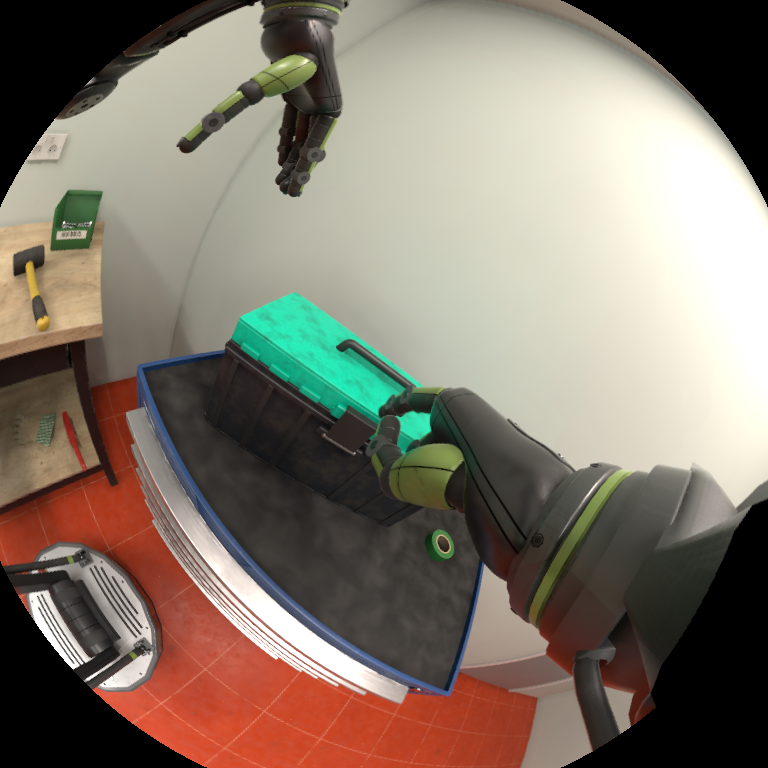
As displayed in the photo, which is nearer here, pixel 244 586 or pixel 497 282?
pixel 244 586

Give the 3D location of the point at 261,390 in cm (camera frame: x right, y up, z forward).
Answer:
(-13.9, -0.7, 26.6)

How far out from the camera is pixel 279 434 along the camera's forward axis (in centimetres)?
29.6

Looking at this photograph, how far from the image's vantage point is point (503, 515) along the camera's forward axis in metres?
0.063

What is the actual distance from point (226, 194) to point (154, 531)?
4.820 ft

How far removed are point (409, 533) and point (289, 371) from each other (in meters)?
0.349

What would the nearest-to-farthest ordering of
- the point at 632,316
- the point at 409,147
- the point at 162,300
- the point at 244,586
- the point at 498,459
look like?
the point at 498,459, the point at 244,586, the point at 632,316, the point at 409,147, the point at 162,300

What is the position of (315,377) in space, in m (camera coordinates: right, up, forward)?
(-0.070, 0.007, 0.256)

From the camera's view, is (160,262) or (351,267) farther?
(160,262)

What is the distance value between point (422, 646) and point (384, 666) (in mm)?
84

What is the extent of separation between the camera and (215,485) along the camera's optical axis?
0.830ft

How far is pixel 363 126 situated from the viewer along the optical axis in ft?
1.534

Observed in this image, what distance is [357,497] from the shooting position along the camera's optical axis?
1.131 ft

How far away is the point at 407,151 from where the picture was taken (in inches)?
17.76

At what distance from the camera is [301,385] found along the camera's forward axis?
0.262 metres

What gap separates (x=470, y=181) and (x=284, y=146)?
0.446 meters

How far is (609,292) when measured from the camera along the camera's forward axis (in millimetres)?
358

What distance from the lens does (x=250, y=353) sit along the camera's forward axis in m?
0.243

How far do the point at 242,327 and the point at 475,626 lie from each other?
1268 millimetres

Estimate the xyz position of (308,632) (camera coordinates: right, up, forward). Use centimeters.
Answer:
(-9.5, -31.4, 20.2)

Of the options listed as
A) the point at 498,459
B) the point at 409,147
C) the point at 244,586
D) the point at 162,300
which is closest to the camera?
the point at 498,459

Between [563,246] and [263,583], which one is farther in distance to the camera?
[563,246]

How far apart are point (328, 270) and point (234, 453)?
0.499 metres
